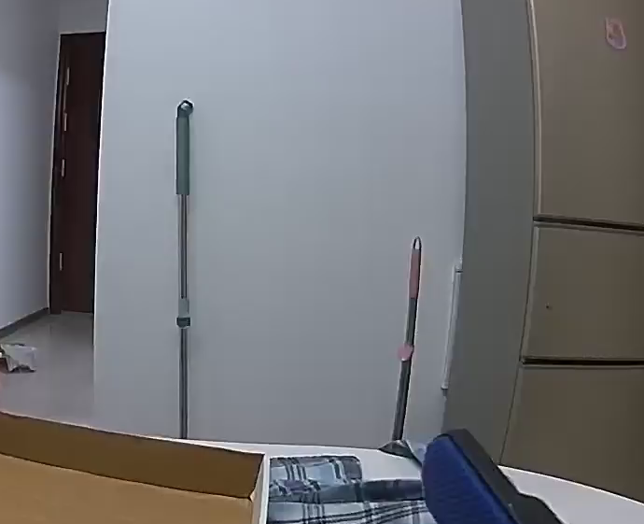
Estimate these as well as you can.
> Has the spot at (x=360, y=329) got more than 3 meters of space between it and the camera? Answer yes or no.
no
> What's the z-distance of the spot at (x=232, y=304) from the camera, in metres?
around 1.45 meters
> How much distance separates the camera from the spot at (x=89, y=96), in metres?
around 3.91 meters
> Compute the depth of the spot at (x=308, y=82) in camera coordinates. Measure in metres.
around 1.42 meters
